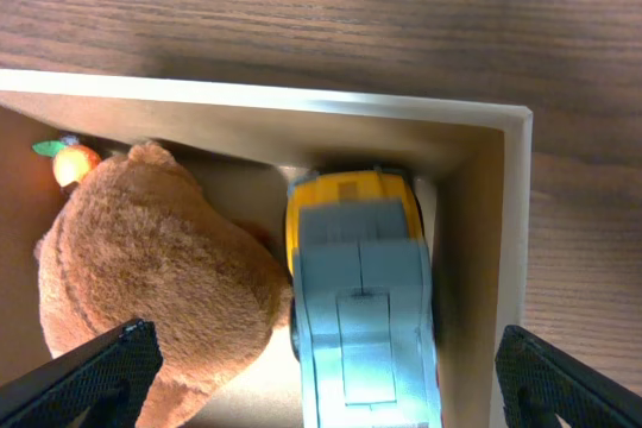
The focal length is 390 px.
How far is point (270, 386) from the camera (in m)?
0.199
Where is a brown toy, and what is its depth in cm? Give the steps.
Location: (144, 257)
Edge pixels: (64, 208), (233, 377)
Size in the image = √((233 − 64)² + (377 − 208)²) = 239 px
Actual size ≈ 8.8 cm
Depth = focal length × actual size ÷ size in the image = 390 × 8.8 ÷ 239 = 14.4 cm
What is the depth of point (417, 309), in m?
0.124
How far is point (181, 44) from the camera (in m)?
0.221
